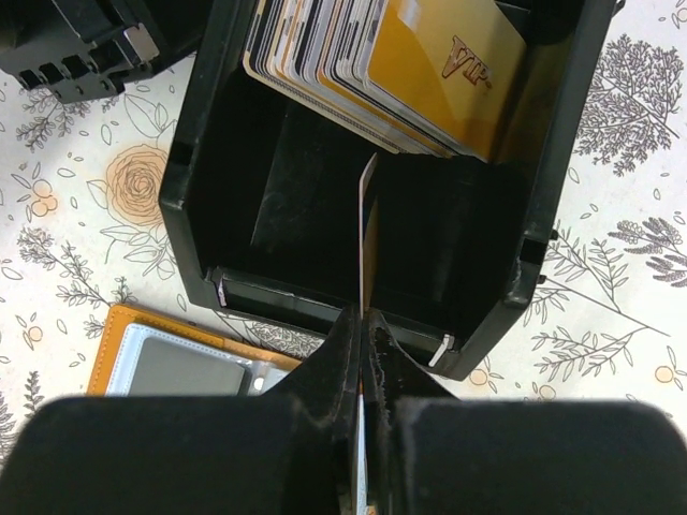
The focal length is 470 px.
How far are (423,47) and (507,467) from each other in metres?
0.16

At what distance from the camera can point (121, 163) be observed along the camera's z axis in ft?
0.76

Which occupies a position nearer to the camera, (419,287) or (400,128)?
(400,128)

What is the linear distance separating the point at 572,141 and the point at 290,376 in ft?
0.36

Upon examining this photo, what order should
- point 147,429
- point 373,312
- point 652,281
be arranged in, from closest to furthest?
1. point 147,429
2. point 373,312
3. point 652,281

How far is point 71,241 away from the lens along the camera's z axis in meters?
0.23

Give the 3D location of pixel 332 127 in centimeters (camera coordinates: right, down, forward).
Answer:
(-0.5, -6.1, 22.0)

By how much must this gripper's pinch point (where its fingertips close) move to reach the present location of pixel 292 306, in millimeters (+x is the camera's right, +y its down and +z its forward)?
(-26, -1, 34)

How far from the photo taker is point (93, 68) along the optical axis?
5.46 inches

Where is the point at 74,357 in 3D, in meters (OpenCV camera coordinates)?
(-0.133, 0.050, 0.235)

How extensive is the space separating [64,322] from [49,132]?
0.09 meters

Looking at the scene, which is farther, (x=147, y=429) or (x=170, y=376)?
(x=170, y=376)

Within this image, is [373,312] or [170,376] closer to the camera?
[373,312]

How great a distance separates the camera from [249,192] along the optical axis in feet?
0.67

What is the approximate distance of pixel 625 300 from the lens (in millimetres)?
213

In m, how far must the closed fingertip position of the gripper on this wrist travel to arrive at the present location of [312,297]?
0.04

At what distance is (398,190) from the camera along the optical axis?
0.712ft

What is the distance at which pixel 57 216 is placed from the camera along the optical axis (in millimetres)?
233

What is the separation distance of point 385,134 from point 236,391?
141mm

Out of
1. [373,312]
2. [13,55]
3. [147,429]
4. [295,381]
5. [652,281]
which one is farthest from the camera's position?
[652,281]

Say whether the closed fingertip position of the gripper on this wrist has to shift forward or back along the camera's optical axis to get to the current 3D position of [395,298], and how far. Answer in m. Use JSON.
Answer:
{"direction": "forward", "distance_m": 0.056}

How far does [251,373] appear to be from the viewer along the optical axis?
22.8 centimetres

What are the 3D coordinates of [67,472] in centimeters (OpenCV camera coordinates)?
(-1.9, 1.5, 3.2)

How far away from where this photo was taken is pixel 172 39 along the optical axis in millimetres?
157

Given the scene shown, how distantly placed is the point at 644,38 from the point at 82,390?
320 mm

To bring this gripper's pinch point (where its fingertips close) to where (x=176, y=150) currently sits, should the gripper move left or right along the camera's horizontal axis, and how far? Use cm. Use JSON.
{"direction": "left", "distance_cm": 6.0}

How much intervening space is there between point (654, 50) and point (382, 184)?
0.14 meters
